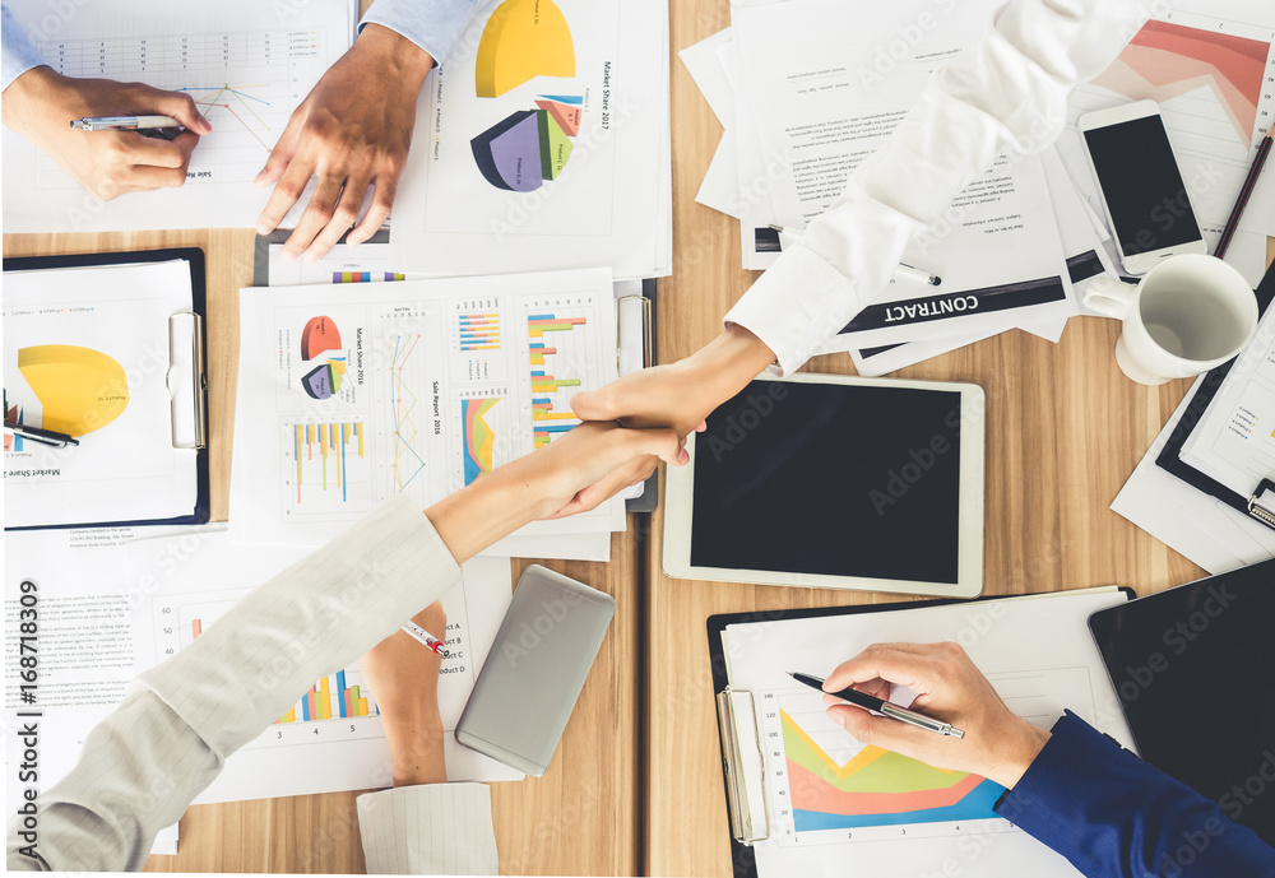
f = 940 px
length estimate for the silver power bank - 145 millimeters
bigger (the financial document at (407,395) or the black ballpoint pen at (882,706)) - The financial document
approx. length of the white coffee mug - 125 millimeters
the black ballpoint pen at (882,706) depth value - 669 millimeters
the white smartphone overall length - 125 millimeters
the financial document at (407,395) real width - 174 millimeters
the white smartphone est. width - 64 millimeters
